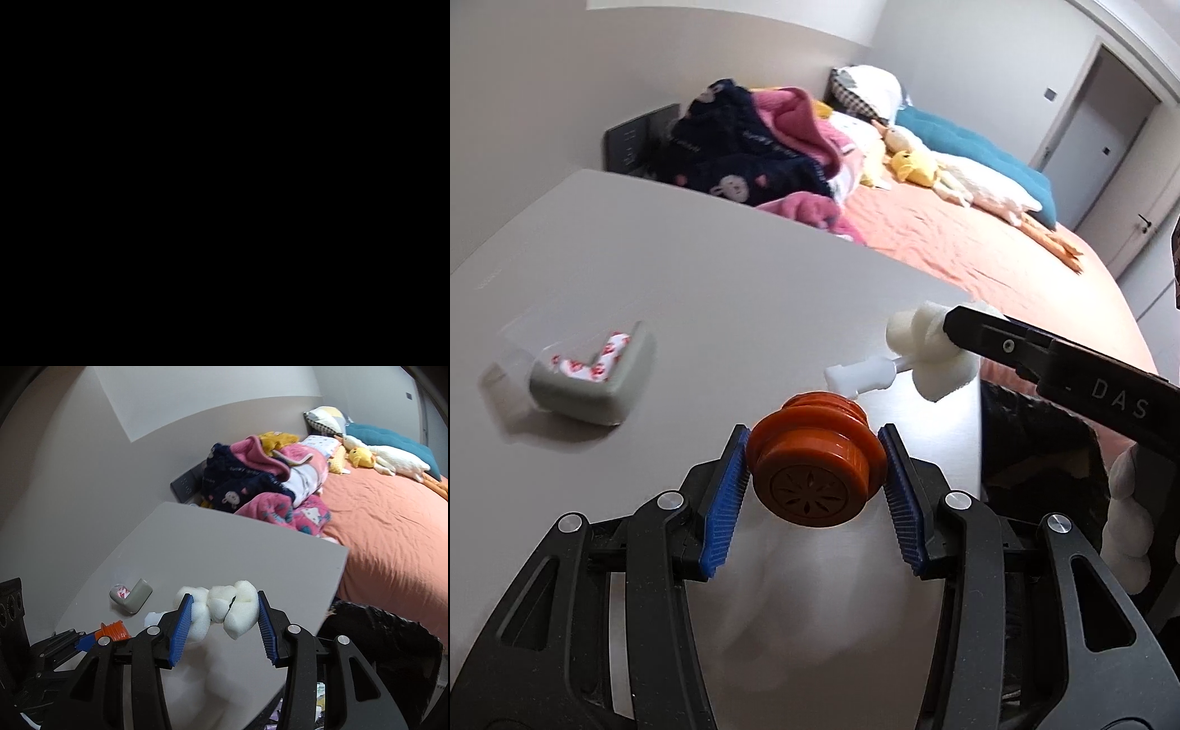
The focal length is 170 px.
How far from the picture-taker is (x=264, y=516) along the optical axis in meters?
0.356

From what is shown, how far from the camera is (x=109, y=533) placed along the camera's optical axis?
15.49 inches

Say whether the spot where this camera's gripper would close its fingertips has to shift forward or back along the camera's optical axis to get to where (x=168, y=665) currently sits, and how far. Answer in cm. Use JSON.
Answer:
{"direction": "back", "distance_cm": 6.8}

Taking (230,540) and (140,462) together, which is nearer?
(230,540)

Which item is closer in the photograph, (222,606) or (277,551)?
(222,606)

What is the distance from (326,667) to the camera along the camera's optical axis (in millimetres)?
60

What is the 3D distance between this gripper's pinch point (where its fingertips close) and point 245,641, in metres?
0.078

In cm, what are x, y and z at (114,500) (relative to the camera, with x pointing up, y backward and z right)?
(14.3, -37.4, -29.4)

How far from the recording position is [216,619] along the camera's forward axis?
4.43 inches

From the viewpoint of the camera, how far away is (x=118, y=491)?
0.375 meters

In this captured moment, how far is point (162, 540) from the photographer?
1.161 ft

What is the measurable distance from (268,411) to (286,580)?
95.2 cm

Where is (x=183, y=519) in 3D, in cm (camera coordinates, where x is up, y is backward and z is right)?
(7.8, -37.8, -9.5)

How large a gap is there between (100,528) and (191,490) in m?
0.319

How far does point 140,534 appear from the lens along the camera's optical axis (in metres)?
0.410

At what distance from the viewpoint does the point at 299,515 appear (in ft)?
1.627

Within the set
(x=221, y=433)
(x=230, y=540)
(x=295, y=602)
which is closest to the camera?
(x=295, y=602)

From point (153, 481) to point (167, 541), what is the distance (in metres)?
0.227

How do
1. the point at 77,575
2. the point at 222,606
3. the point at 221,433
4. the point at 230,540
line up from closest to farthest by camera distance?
1. the point at 222,606
2. the point at 230,540
3. the point at 77,575
4. the point at 221,433

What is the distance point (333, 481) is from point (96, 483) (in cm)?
102.7

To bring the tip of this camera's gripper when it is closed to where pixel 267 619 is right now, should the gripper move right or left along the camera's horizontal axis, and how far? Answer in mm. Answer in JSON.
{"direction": "right", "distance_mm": 23}

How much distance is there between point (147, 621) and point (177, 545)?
20.3 cm

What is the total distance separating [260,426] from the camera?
0.673 m

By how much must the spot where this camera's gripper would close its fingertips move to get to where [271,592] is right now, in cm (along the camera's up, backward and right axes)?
(-1.0, -7.3, 5.6)

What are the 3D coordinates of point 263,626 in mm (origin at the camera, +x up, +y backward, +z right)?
(-43, -94, 23)

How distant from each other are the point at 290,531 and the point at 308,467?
0.481 meters

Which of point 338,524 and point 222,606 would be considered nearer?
point 222,606
